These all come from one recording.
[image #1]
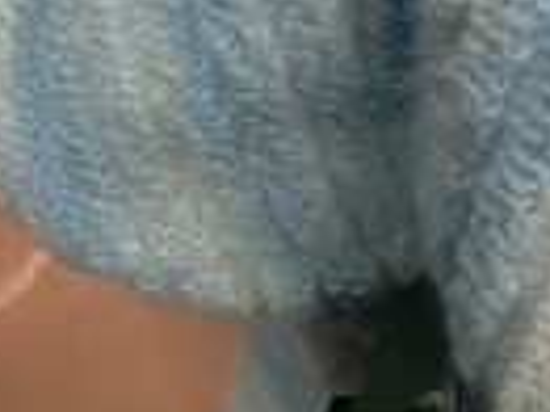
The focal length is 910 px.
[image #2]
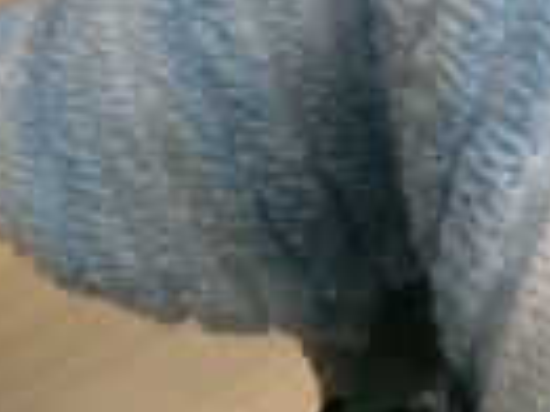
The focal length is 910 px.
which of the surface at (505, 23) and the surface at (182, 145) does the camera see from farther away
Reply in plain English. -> The surface at (182, 145), by depth.
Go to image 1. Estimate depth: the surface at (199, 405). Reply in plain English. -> Looks like 7.1 inches.
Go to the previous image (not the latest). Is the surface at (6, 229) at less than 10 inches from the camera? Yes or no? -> Yes.
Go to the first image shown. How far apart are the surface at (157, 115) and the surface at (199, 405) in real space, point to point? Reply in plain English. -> I'd say 3.6 inches.
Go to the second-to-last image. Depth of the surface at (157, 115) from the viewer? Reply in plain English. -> The surface at (157, 115) sits about 4.0 inches away.
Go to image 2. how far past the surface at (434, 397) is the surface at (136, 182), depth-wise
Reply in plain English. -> Roughly 1.2 inches farther from the camera.
